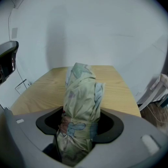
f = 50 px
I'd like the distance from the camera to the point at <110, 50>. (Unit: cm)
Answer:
30.1 centimeters
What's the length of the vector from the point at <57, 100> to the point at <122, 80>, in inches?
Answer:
11.9 inches
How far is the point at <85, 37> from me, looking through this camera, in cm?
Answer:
27.0 centimeters
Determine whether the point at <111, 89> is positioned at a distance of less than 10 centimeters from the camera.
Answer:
no
